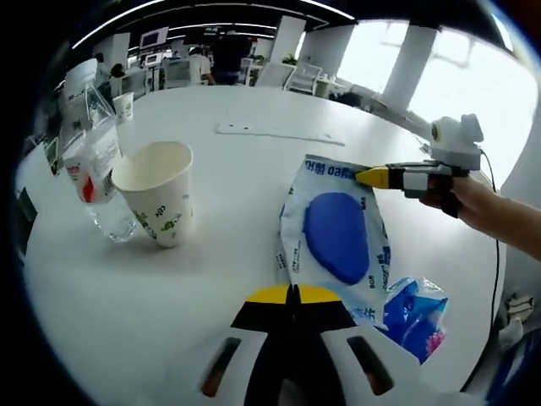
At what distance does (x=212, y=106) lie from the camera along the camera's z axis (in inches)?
17.06

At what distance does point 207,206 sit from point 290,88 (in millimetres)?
3129

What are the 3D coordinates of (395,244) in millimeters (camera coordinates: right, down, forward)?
(151, 51, 213)

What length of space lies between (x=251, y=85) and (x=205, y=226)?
301.0cm

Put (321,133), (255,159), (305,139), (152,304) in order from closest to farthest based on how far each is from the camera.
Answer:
(152,304)
(255,159)
(305,139)
(321,133)

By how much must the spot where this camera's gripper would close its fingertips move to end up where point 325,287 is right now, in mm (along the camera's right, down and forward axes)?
(38, 22, 25)

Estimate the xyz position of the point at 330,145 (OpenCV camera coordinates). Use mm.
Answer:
(100, -140, 379)

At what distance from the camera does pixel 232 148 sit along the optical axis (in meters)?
0.285

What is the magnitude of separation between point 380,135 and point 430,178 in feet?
1.720

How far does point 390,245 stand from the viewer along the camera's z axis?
0.211 meters

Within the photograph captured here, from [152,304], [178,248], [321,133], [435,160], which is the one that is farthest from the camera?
[321,133]

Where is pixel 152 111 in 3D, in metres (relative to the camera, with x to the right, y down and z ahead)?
(-0.414, -0.299, 0.373)

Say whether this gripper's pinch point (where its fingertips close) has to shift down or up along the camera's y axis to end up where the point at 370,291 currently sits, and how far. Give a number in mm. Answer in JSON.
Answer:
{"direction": "down", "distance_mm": 33}

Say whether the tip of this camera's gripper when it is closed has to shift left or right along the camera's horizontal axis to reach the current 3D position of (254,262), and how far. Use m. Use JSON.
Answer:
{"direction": "left", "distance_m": 0.028}

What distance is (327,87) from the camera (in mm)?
2473

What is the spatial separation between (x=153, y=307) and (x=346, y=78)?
427.1 centimetres

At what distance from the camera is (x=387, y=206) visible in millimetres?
270

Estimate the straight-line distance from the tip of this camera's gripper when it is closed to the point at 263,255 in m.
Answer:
0.047

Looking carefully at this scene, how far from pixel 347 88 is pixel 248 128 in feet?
9.411

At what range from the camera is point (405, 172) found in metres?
0.184

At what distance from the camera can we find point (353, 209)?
211 millimetres

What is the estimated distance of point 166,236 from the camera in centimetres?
13.2

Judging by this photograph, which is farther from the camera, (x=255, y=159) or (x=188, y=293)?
(x=255, y=159)

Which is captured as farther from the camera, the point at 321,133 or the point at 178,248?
the point at 321,133

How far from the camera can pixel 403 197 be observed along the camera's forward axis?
1.008 ft

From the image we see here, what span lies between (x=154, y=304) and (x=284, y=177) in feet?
0.746

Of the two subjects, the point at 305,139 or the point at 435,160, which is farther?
the point at 305,139
